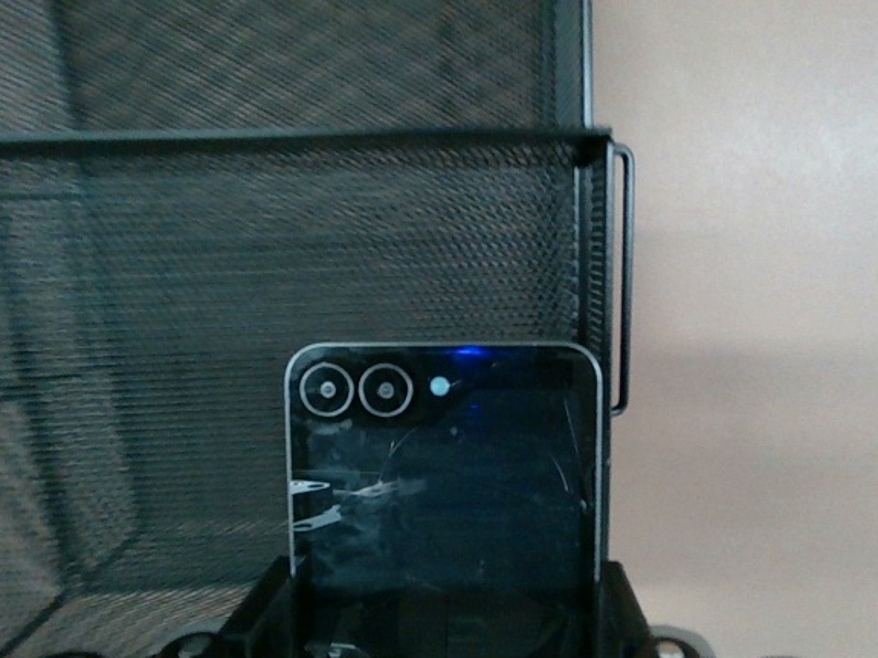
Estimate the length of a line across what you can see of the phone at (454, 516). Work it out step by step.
Real size ~ 7.3 cm
Edges: (290, 516), (599, 516)
Size in the image = 599 - 290 = 309 px
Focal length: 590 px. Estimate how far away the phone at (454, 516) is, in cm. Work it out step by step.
Distance = focal length * real size / size in the image = 590 * 7.3 / 309 = 13.9 cm
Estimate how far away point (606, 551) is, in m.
0.16
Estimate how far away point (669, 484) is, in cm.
35.8
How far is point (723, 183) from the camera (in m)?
0.32
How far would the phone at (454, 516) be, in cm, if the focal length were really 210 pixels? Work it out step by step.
Distance = focal length * real size / size in the image = 210 * 7.3 / 309 = 5.0 cm
